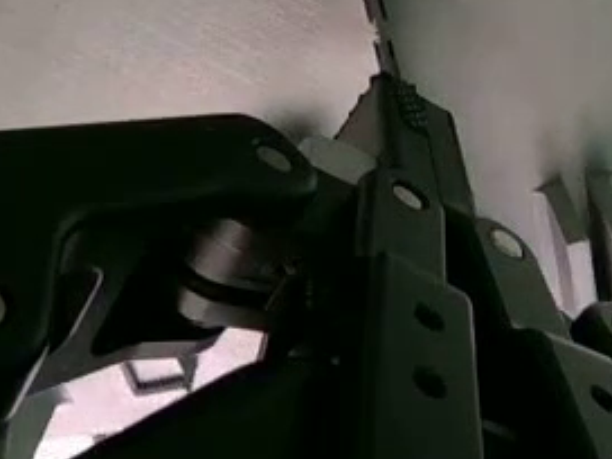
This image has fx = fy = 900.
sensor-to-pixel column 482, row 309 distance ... 0.116 metres.
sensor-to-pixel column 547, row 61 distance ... 0.191 metres.
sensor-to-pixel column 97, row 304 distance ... 0.105 metres.
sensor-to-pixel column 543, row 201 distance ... 0.208 metres.
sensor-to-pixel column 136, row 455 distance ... 0.074 metres.
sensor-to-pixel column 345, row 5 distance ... 0.186 metres.
